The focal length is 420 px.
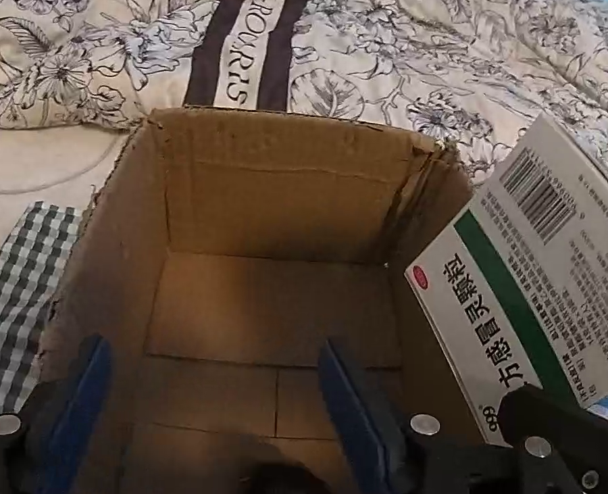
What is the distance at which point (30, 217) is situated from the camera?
1.132ft

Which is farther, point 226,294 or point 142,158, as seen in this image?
point 226,294

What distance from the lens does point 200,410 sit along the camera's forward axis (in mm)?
275

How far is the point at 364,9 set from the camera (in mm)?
637

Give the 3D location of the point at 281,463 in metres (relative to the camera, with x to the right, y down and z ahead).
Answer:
(-0.009, 0.149, 0.260)

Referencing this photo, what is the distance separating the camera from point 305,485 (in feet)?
0.824

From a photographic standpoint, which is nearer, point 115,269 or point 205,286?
point 115,269

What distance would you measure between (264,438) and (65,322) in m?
0.173

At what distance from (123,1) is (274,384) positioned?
1.870ft

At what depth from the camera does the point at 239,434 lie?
26.9 cm

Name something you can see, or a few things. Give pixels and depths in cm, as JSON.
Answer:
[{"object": "open brown corrugated carton", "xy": [277, 207], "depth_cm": 32.0}]

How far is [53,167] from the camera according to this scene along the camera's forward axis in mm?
415

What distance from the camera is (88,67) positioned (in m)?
0.407

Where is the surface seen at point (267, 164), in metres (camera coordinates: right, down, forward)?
(-0.025, -0.058, 0.291)

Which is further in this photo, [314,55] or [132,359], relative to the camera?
[314,55]

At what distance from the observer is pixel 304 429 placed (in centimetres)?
28.1

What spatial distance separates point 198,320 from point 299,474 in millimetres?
144
